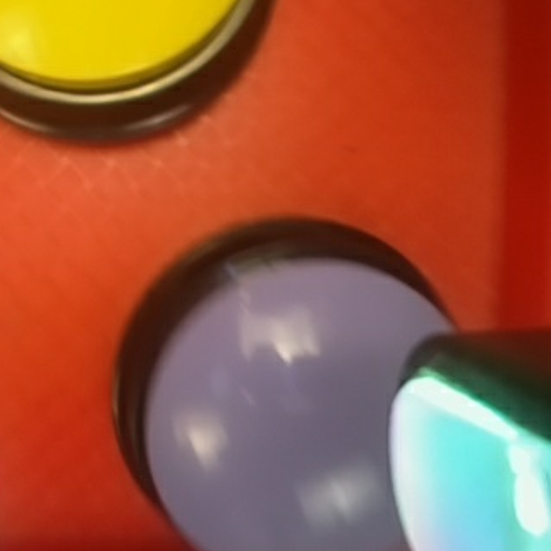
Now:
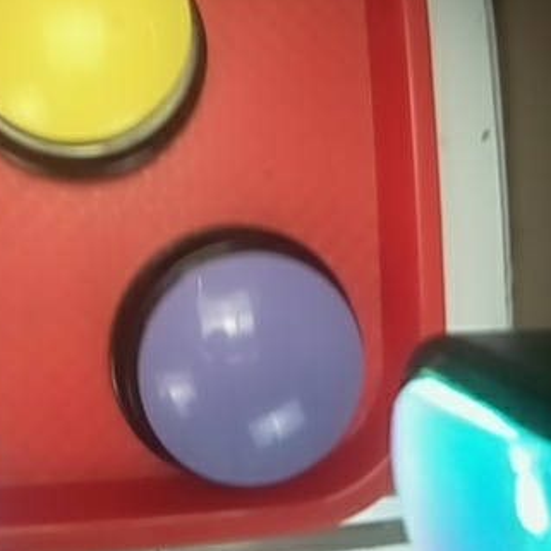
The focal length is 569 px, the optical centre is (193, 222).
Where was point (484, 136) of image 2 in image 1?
out of view
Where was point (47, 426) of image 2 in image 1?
[27, 470]
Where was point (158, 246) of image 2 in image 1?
[191, 241]
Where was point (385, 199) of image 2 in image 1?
[510, 197]
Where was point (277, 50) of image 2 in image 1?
out of view
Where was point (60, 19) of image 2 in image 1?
out of view
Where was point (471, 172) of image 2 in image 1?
out of view
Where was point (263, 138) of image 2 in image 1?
[347, 99]
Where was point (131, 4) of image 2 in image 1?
out of view
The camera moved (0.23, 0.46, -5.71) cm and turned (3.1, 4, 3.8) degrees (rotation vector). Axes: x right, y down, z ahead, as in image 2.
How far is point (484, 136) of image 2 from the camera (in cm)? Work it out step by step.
Match in image 1: out of view, so can't triangulate
Depth by eye ≈ 22.7 cm
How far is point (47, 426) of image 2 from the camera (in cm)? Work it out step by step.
Match in image 1: (27, 470)
Lens distortion: small
Corrected for the turn = (27, 470) rotated by (-3.1, -4, -3.8) degrees = (-3, 526)
Shift in y = 526 − 426 = 100 px
Pixels from centre = 526 − 222 = 304 px
Depth = (focal length × move down − pixels from centre × move ahead) ÷ shift = (569 × 0.46 − 304 × (-5.71)) ÷ 100 = (261.74 − (-1735.84)) ÷ 100 = 1997.58 ÷ 100 = 20.0 cm
